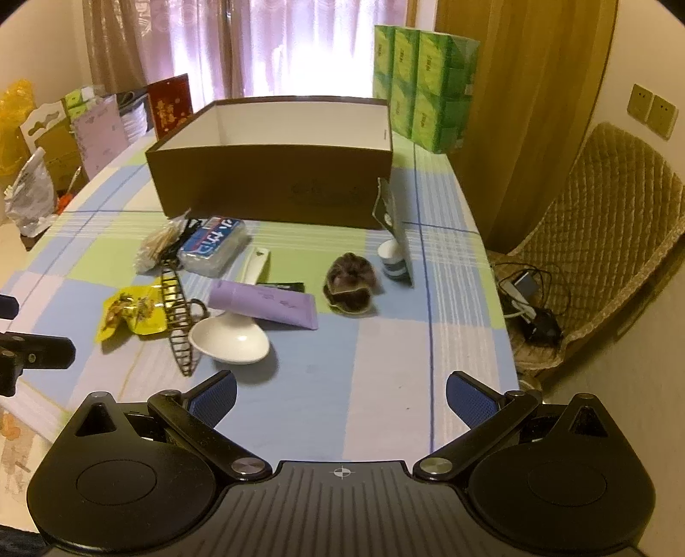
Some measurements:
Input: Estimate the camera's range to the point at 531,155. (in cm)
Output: 74.5
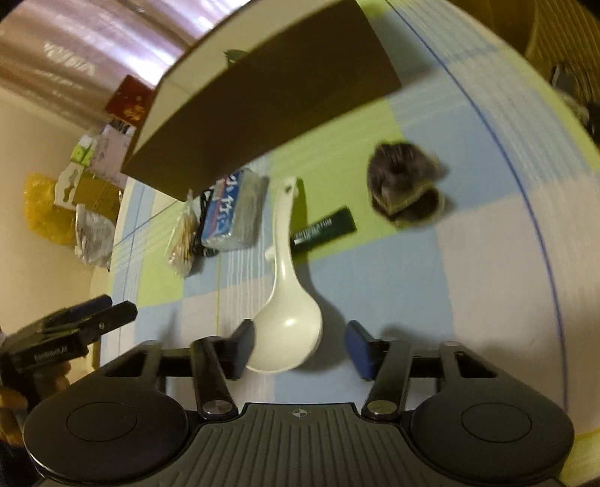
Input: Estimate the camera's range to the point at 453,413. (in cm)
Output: 5.0
